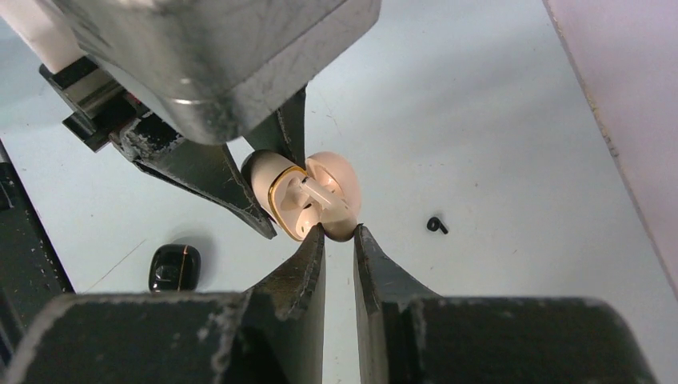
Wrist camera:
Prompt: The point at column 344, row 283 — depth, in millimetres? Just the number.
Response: 391

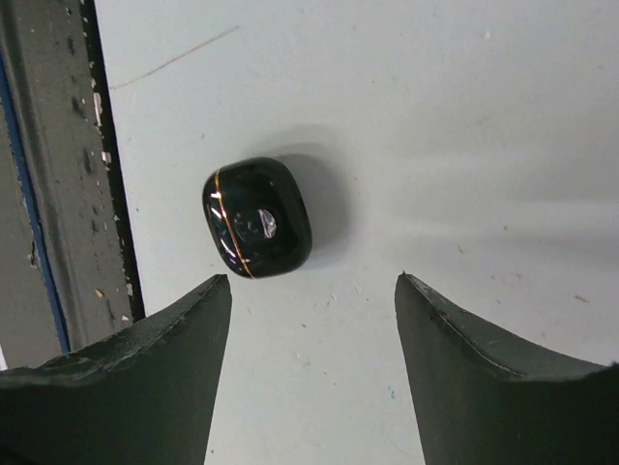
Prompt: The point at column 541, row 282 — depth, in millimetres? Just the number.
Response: 169

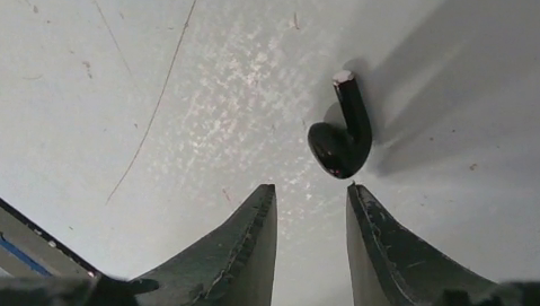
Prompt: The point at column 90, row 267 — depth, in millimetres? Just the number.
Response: 336

